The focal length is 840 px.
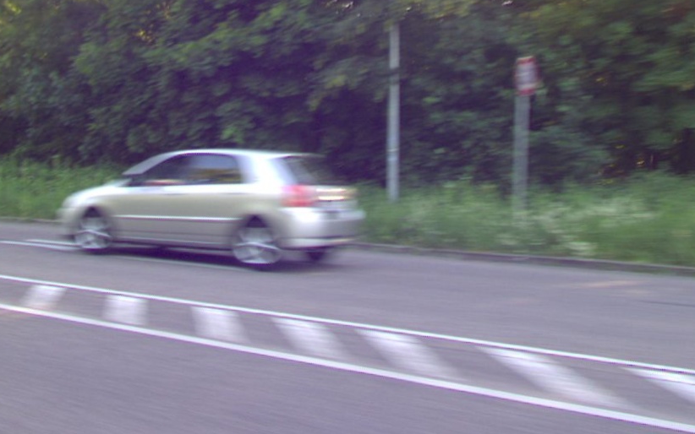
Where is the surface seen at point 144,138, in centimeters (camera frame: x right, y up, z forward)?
(-563, 206, 2276)

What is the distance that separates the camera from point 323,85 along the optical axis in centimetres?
2164

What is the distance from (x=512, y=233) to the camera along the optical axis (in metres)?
13.4

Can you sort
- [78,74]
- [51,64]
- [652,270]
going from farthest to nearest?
[51,64], [78,74], [652,270]

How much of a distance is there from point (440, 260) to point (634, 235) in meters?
2.73

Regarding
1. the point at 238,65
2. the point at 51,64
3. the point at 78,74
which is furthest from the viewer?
the point at 51,64

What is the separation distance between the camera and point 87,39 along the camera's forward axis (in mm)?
26191

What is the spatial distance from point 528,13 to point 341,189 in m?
12.7

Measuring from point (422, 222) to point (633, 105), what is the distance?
1070 cm

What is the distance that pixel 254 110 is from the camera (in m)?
20.8

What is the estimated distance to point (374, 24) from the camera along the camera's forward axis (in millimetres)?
18890

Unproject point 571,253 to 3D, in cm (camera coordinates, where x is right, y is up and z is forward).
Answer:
(319, -47, 1277)

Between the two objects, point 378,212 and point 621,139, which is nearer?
point 378,212

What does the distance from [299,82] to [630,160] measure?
825 cm

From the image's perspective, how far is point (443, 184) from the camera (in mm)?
14224

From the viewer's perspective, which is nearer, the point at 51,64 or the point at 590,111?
the point at 590,111

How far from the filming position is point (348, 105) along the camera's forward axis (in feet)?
71.3

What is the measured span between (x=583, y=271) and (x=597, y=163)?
6.64m

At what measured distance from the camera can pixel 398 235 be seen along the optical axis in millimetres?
9718

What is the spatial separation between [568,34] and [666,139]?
3552 mm

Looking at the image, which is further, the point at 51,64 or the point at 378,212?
the point at 51,64

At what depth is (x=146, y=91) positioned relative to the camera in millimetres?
22115

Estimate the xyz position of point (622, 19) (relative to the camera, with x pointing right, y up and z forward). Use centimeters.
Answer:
(588, 417, 1865)
